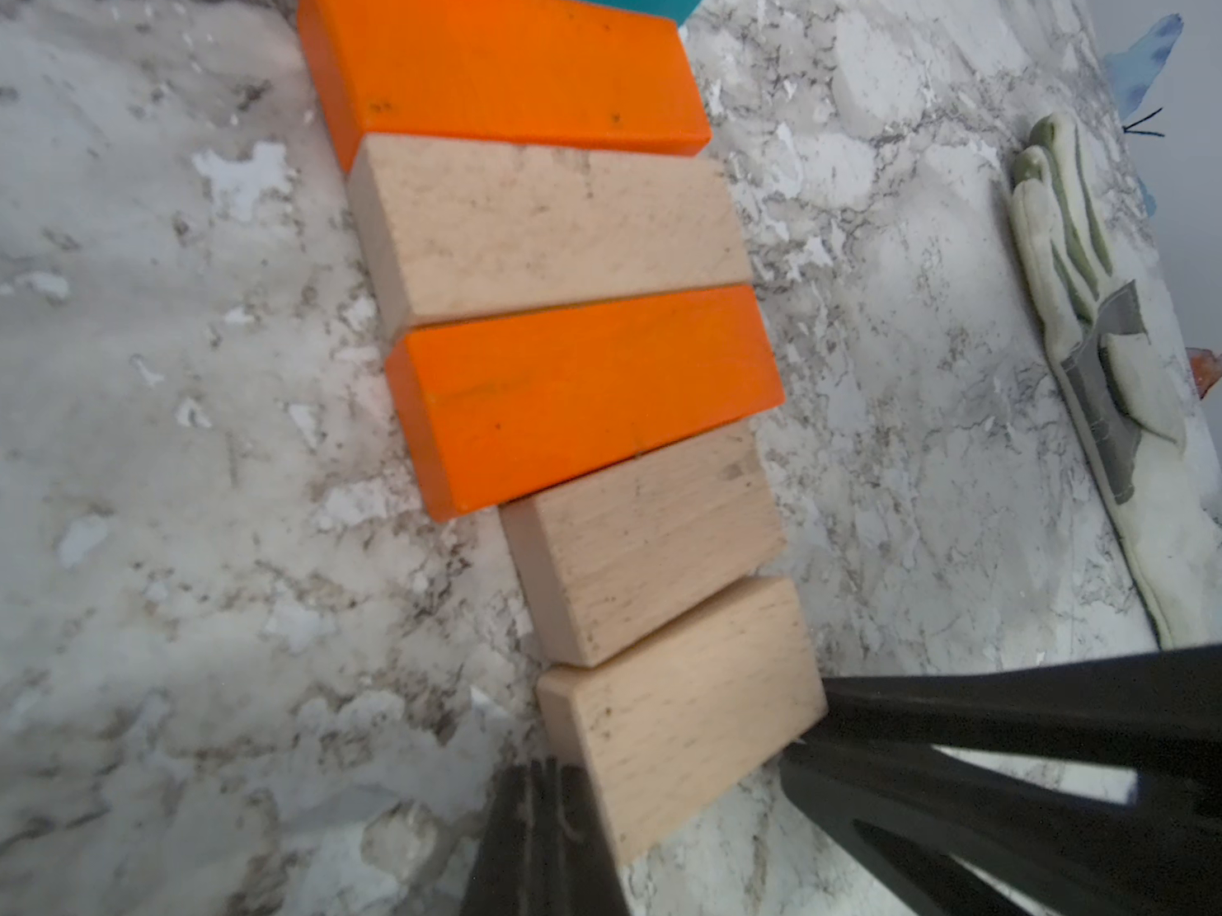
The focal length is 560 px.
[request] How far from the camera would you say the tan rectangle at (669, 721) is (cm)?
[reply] About 10.0 centimeters.
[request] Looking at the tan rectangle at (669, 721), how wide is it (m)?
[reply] About 0.032 meters.
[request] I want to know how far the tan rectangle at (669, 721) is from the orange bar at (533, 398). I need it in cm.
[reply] About 6.0 centimeters.
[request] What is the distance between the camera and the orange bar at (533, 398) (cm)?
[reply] About 9.7 centimeters.
